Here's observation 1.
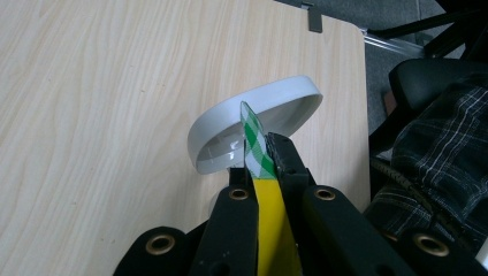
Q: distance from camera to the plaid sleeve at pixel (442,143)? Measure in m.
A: 0.254
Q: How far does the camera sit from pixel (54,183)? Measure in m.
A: 0.241
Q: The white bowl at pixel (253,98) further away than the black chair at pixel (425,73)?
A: no
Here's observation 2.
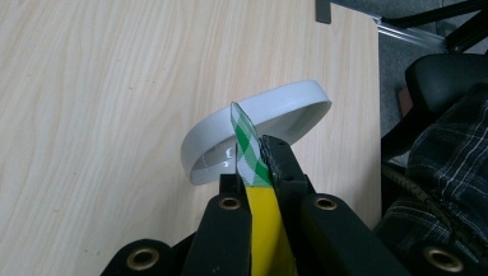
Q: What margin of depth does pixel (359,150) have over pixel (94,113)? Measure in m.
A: 0.054
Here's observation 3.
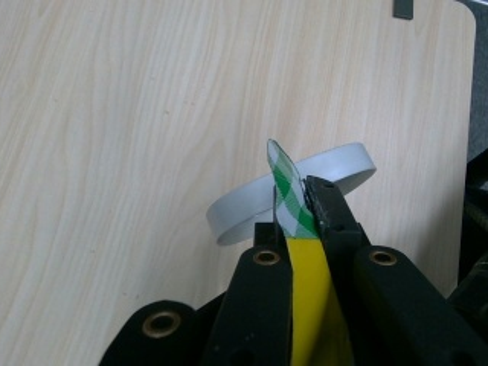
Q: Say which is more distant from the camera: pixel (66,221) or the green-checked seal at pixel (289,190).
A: pixel (66,221)
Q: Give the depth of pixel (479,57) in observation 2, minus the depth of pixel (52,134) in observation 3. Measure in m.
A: 0.061
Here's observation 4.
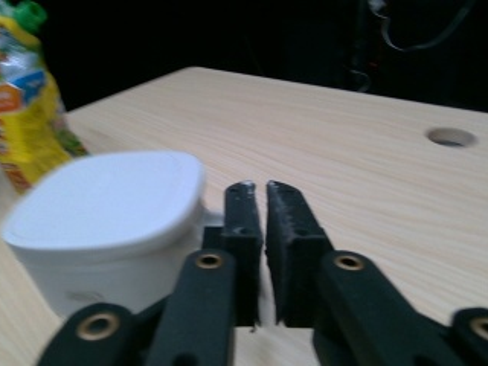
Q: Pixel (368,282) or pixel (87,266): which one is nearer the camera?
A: pixel (368,282)
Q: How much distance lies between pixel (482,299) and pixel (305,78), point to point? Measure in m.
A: 1.394
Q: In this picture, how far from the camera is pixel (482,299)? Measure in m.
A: 0.217
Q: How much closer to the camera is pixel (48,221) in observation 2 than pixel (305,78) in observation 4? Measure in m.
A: 1.263
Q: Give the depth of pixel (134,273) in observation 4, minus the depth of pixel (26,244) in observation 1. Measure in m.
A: -0.085
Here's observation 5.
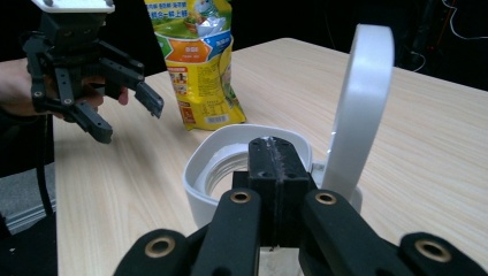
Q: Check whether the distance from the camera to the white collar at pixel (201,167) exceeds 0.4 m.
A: no
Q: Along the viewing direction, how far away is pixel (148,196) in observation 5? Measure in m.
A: 0.278
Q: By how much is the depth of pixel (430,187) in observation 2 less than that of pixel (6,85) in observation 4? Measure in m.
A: 0.045
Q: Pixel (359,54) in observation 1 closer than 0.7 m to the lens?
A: yes
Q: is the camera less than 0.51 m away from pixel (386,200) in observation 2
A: yes
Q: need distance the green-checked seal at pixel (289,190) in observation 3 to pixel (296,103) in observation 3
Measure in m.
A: 0.238
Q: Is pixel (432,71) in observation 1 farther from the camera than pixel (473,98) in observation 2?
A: yes
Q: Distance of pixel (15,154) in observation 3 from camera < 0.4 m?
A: yes
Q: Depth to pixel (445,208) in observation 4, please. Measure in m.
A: 0.290
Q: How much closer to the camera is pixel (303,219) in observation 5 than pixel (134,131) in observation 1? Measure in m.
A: 0.199
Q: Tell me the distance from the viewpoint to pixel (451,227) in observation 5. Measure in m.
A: 0.219
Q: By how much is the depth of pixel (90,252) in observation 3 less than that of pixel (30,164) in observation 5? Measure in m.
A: 0.832
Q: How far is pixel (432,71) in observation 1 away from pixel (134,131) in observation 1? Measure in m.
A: 0.405
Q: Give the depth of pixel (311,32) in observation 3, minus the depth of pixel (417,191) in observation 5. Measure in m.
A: 0.075
